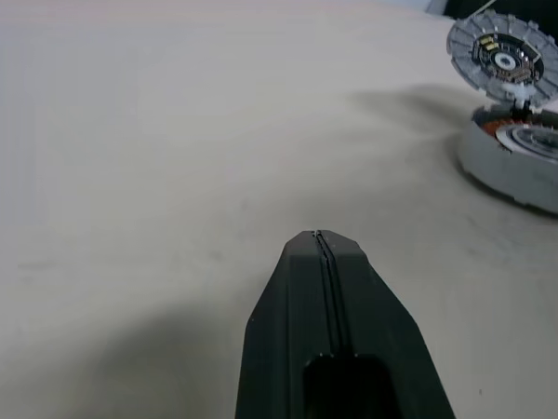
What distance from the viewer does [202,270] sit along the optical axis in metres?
0.13

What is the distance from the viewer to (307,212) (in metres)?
0.17

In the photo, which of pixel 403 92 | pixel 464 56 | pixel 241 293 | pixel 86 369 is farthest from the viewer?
pixel 403 92

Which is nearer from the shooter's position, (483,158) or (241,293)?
(241,293)

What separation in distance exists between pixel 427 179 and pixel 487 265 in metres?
0.07

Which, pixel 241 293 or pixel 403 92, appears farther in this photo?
pixel 403 92

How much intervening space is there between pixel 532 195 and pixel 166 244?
17.7 centimetres

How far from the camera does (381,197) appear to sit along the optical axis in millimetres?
184

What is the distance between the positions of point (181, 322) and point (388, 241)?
0.09 meters

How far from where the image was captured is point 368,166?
8.22 inches

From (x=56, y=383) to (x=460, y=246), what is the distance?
0.515ft

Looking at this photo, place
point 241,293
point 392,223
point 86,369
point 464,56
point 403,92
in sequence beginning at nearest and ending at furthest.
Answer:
1. point 86,369
2. point 241,293
3. point 392,223
4. point 464,56
5. point 403,92

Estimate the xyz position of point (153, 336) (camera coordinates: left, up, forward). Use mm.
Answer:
(38, -39, 110)

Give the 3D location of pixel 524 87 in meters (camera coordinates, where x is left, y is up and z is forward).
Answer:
(-0.161, 0.080, 0.234)

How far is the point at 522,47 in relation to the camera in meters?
0.25

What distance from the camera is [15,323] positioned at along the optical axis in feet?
0.36

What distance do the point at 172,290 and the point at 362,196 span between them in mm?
103

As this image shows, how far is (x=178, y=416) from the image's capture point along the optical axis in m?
0.09

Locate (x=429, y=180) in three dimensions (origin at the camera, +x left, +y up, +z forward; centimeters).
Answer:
(-8.5, 1.6, 20.4)

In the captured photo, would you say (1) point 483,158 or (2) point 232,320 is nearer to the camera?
(2) point 232,320

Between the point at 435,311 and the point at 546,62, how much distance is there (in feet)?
0.71

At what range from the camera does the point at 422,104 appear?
0.976 feet

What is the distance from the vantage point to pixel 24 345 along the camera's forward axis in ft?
0.34
